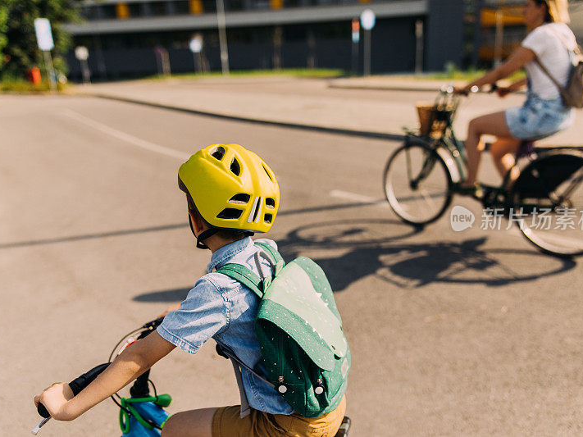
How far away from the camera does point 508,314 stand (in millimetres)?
3547

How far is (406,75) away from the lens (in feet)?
107

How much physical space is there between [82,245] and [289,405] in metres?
4.30

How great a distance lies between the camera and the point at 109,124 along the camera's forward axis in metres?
14.6

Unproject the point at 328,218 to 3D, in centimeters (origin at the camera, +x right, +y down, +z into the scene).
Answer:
(42, 0, 575)

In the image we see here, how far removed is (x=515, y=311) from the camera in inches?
141

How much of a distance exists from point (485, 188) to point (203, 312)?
3859 mm

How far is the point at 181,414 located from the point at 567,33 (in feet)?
13.8

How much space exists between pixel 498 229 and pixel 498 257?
0.72m

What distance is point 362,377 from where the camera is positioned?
9.75 feet

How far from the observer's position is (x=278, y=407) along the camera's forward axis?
1.66 m

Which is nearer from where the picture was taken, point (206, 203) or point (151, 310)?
point (206, 203)

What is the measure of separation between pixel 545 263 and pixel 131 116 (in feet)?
48.2

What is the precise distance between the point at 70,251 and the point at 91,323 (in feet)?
5.72

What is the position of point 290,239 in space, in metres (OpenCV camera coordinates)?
(-0.01, 0.21, 5.15)

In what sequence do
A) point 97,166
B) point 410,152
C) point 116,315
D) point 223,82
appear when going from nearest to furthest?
point 116,315 < point 410,152 < point 97,166 < point 223,82

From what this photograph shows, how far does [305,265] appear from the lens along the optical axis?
1.89 m

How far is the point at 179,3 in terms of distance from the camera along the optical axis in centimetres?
5161

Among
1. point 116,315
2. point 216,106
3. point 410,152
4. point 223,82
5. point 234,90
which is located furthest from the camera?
point 223,82

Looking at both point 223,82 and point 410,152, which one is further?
point 223,82

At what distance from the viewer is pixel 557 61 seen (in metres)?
4.14

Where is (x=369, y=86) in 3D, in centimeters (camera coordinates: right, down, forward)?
(350, -592, 2284)

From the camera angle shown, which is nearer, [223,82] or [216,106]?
[216,106]
